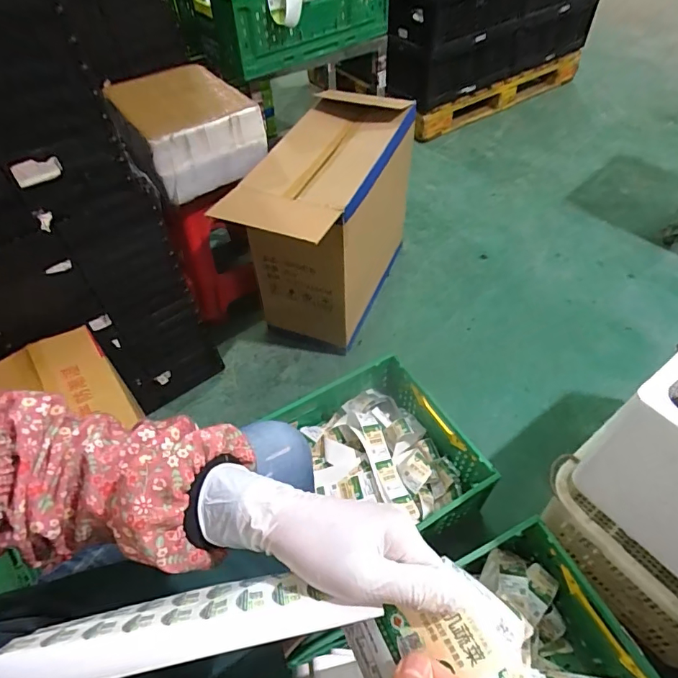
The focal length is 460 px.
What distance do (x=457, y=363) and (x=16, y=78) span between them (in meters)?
1.186

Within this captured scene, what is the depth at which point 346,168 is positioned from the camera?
3.761ft

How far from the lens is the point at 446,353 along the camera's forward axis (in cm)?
139.3

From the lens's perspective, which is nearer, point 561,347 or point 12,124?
point 12,124

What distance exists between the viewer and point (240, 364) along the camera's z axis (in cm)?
143.4

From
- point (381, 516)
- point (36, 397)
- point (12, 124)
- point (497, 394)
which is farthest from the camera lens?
point (497, 394)

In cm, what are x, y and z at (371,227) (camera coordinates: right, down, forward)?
(8.1, -27.6, 113.9)

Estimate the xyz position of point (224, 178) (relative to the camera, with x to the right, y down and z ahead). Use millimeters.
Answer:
(-301, -425, 1210)

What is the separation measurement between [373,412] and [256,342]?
494 mm

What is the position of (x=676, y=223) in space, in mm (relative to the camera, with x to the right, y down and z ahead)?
(1140, -390, 1545)

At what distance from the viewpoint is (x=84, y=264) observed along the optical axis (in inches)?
37.56

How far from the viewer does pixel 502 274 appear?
1.598 metres

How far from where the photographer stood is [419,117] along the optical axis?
2040 mm

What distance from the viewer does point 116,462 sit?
0.308 m

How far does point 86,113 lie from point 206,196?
426 millimetres

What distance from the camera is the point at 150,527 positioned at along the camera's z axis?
274 mm

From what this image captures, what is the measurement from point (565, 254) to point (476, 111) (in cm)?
96.0

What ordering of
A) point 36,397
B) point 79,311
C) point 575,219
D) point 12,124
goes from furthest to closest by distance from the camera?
point 575,219, point 79,311, point 12,124, point 36,397

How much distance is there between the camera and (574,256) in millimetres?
1577

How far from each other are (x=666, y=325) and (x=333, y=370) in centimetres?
107.1

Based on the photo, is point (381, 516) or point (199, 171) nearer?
point (381, 516)

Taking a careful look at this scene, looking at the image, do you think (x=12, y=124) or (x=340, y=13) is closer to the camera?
(x=12, y=124)

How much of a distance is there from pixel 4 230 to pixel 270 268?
62.4 centimetres
